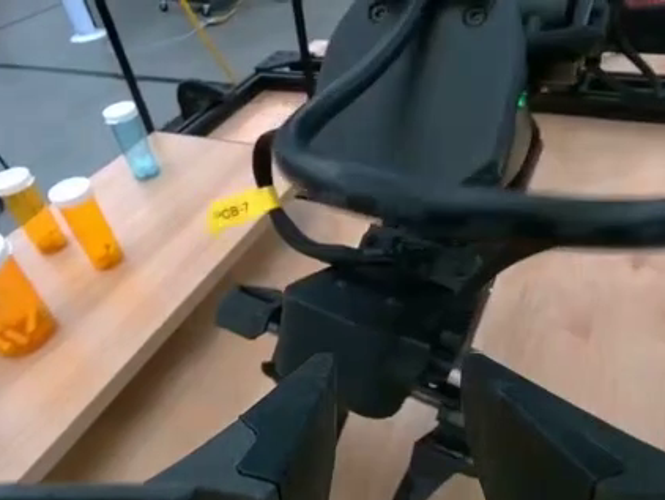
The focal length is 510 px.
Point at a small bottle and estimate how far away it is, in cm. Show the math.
Position in the image: (122, 119)
Edges: (115, 103), (151, 176)
Size in the image = √((151 − 115)² + (176 − 103)²) = 81 px
Actual size ≈ 6.5 cm
Distance = focal length × actual size ÷ size in the image = 510 × 6.5 ÷ 81 = 40.9 cm
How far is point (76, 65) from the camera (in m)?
3.56
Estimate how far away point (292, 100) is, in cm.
64.3
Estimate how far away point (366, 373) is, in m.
0.16
